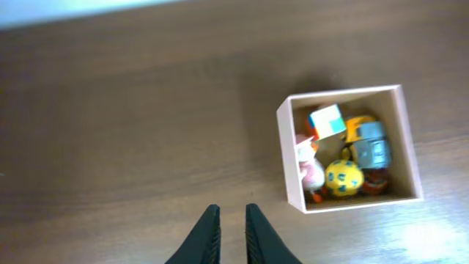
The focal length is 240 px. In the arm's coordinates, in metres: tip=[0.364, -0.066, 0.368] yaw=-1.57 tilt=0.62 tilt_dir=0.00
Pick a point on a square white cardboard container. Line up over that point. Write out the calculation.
Square white cardboard container: at (378, 101)
Spot straight below the gripper: (234, 181)
Error right in the image: about 0.262 m
Error up in the image: about 0.147 m
Image right, in the arm's axes = (cos(yaw), sin(yaw)) = (cos(-1.57), sin(-1.57)) = (0.001, -1.000)
Image up, in the arm's axes = (-sin(yaw), cos(yaw)) = (1.000, 0.001)
Move = error right * image right + error up * image up = 0.262 * (0.001, -1.000) + 0.147 * (1.000, 0.001) = (0.147, -0.262) m
New position = tip + move = (0.364, -0.066) + (0.147, -0.262) = (0.511, -0.328) m
Length of the move = sqrt(0.147^2 + (-0.262)^2) = 0.300 m
Lined up already (within 0.02 m)? 0.300 >= 0.02, so no
